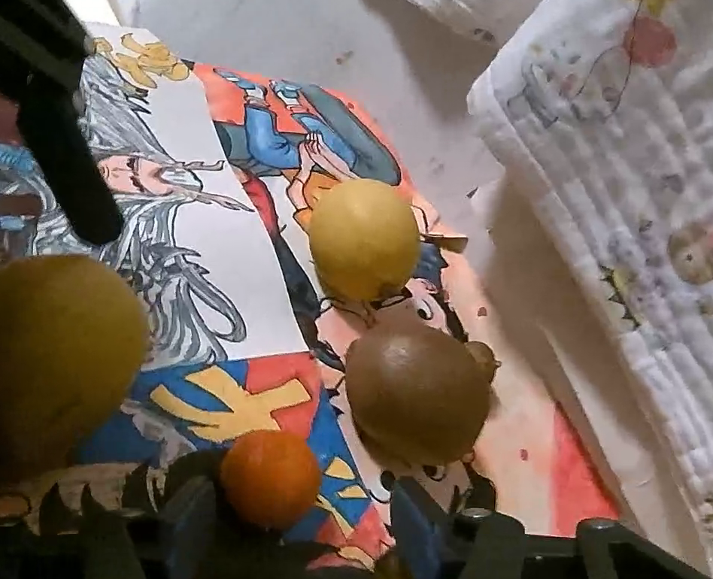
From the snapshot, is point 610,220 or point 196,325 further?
point 610,220

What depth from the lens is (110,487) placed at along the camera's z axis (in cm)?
15.6

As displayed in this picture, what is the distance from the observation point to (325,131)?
0.380 meters

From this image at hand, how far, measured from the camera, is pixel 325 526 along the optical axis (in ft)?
0.631

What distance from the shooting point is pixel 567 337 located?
30.0 centimetres

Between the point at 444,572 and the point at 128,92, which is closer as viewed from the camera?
the point at 444,572

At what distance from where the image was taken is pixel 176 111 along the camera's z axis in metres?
0.298

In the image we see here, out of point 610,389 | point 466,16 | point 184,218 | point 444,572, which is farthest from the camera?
point 466,16

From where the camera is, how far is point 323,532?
191mm

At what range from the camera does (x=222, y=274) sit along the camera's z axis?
0.241 metres

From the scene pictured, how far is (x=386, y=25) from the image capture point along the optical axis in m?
0.421

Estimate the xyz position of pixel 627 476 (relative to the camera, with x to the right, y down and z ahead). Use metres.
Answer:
(0.151, 0.097, 0.270)

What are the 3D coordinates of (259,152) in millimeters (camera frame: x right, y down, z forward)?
(-56, -83, 328)

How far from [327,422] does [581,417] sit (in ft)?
0.533

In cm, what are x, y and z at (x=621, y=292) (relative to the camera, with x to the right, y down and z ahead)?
(13.2, -0.2, 25.8)

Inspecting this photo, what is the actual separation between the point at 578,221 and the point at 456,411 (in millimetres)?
117

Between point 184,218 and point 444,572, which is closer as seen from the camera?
point 444,572

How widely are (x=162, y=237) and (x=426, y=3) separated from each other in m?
0.239

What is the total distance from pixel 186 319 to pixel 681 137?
240 mm

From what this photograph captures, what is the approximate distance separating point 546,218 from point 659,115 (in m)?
0.079

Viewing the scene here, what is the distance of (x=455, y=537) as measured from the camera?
0.098m

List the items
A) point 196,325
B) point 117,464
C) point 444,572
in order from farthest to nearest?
point 196,325, point 117,464, point 444,572

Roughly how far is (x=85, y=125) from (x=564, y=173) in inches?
9.32
